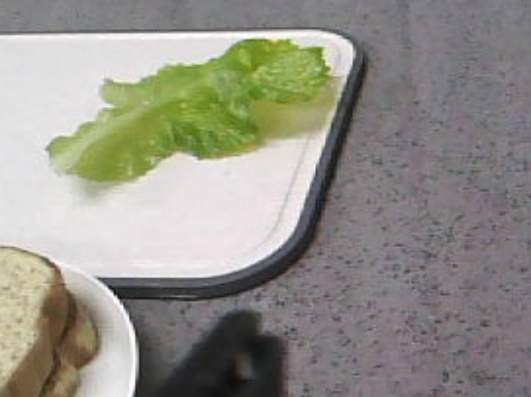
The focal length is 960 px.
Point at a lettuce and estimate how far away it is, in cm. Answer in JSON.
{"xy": [191, 108], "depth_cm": 52.3}
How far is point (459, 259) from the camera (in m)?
0.43
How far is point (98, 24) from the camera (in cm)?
67.4
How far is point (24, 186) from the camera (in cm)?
49.9
